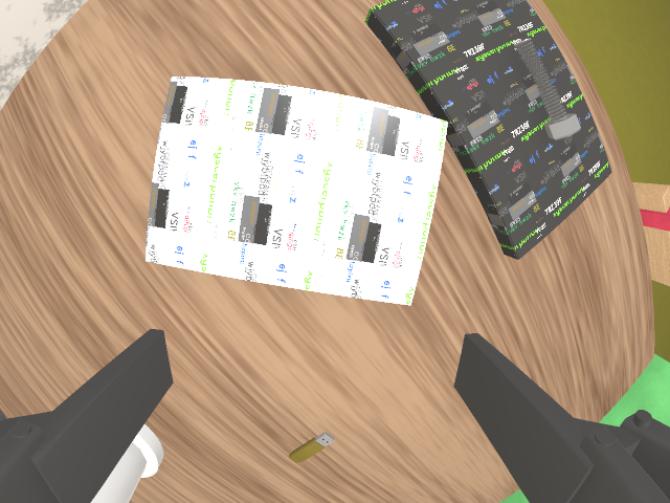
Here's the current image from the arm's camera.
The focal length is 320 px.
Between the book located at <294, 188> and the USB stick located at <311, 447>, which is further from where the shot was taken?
That would be the USB stick.
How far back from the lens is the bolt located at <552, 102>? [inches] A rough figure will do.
It's 7 inches away.
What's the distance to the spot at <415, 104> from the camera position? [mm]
200 millimetres, roughly.
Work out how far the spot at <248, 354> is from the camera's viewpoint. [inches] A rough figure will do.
About 9 inches from the camera.
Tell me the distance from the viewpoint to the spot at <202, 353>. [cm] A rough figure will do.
I'd estimate 22 centimetres.
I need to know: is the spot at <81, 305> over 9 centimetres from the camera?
yep
